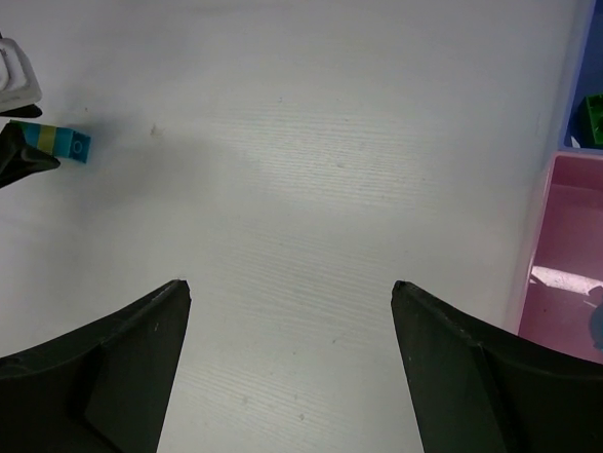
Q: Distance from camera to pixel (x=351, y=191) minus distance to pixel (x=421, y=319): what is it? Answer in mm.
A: About 212 mm.
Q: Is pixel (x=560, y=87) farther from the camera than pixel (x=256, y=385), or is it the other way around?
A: Pixel (x=256, y=385).
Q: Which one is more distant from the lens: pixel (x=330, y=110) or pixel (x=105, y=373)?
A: Pixel (x=330, y=110).
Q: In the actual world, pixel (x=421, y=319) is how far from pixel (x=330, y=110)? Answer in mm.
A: About 257 mm.
